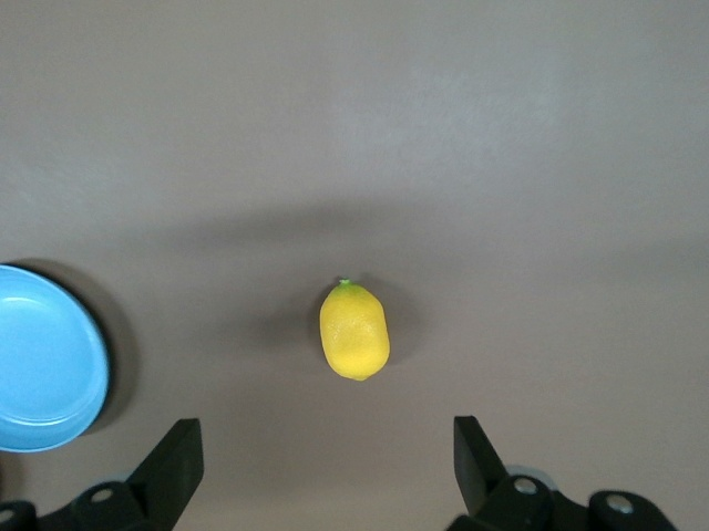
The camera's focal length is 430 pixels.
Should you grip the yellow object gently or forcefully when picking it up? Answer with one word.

Gently

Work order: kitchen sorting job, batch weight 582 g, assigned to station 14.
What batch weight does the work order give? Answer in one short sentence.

The batch weight is 582 g.

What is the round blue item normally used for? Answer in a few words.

Holding or serving food

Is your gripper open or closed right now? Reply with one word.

Open

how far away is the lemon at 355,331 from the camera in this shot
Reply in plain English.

I'd say 36.6 cm.

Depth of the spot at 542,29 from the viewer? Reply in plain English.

Depth: 35.7 cm.

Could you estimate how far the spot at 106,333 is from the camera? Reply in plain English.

It's about 43.8 cm away.

